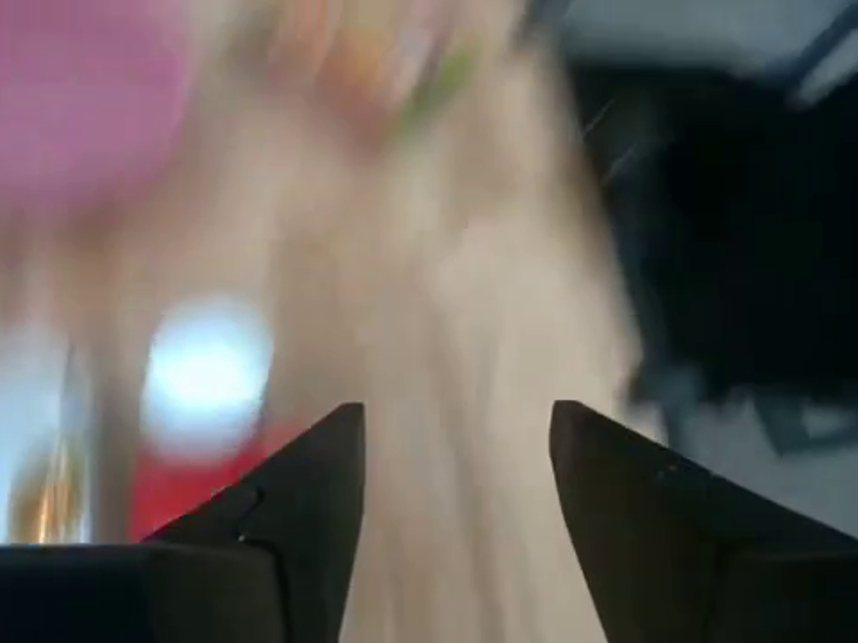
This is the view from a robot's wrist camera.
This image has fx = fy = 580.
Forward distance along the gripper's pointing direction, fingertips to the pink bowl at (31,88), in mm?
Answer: approx. 260 mm
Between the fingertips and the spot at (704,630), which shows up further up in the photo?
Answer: the fingertips
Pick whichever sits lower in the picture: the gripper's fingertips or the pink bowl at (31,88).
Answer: the gripper's fingertips
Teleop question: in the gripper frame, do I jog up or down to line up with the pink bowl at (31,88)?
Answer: up
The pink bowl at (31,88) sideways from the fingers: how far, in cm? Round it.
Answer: left by 23 cm
